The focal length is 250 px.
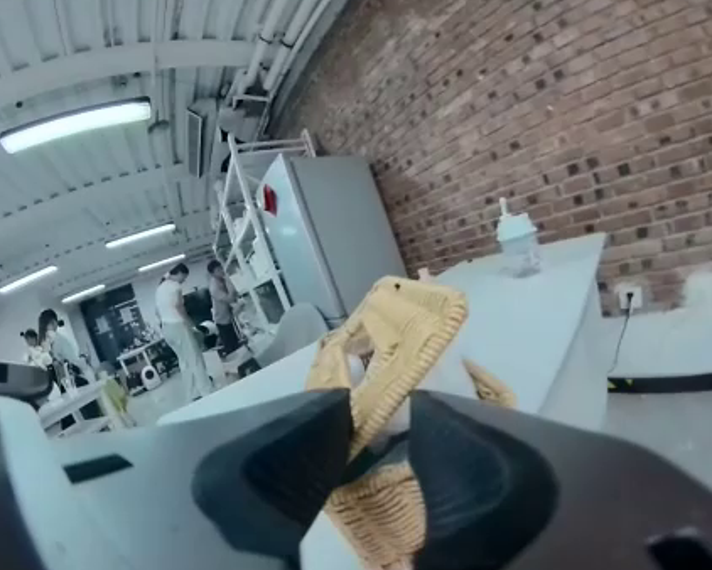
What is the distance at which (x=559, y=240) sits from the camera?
32.63 inches

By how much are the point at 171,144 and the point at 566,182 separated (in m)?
3.641

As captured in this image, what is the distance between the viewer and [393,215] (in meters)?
1.509

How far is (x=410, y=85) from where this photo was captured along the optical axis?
1.065 meters

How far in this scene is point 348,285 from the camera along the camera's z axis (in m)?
1.263

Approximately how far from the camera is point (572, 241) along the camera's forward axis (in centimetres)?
65.0

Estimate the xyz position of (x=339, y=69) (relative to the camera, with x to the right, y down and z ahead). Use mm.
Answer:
(-138, -1452, 1388)

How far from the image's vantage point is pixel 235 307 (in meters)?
3.427

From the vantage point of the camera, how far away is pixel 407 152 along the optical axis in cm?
125.7

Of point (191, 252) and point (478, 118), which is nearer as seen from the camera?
point (478, 118)

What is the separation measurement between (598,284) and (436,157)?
93.9cm

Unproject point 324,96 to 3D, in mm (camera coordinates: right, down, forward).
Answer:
(-257, -1386, 1599)

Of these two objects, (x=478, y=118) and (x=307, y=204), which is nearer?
(x=478, y=118)

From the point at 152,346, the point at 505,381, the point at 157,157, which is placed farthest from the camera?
the point at 152,346

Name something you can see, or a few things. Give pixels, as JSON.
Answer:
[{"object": "lid", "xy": [405, 319]}]

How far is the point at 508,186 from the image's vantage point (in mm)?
917

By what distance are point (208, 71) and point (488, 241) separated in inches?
104.45

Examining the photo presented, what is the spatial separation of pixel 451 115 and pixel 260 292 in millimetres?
2182
